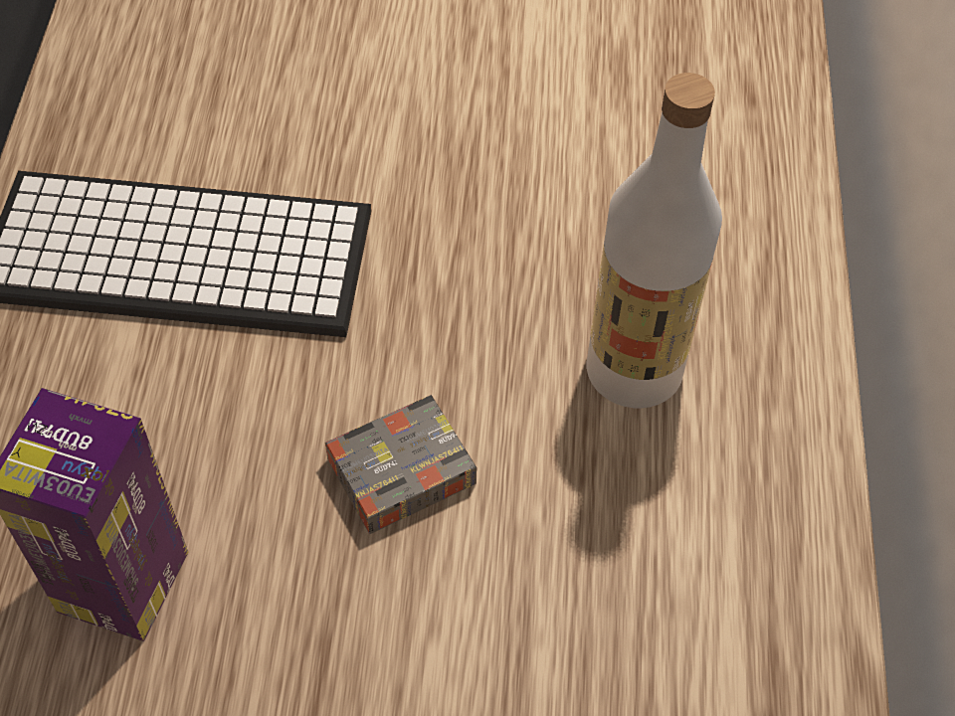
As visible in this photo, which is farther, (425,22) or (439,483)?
(425,22)

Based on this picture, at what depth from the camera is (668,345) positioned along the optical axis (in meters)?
0.99

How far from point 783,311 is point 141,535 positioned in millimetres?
536

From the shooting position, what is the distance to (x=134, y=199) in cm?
114.7

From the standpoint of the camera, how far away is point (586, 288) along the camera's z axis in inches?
44.26

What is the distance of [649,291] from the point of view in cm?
93.9

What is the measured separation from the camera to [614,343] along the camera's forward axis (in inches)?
39.57

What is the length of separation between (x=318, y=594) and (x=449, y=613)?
0.304 ft

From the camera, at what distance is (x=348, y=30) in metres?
1.29

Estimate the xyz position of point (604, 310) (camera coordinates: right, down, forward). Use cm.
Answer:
(9.1, -3.4, 99.1)

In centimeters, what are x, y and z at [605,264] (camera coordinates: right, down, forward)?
(8.9, -6.5, 95.8)

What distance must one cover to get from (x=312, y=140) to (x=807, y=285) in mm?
441

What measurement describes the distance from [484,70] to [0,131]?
884 millimetres

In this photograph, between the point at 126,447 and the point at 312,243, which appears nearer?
the point at 126,447

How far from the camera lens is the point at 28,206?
114.1 cm

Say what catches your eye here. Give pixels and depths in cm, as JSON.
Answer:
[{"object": "keyboard", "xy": [181, 253], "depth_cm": 111.7}]

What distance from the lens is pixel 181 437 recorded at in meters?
1.04

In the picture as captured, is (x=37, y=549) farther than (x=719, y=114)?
No
